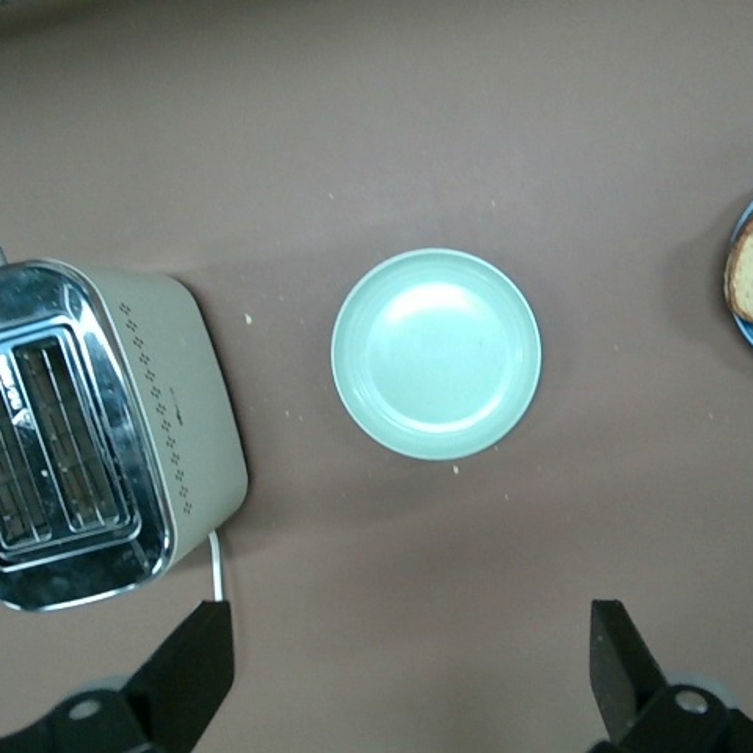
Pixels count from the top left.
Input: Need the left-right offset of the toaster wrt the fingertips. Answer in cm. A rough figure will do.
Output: left: 26 cm
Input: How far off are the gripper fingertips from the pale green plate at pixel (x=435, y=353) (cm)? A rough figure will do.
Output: 43 cm
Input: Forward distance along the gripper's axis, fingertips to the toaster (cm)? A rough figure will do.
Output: 27 cm
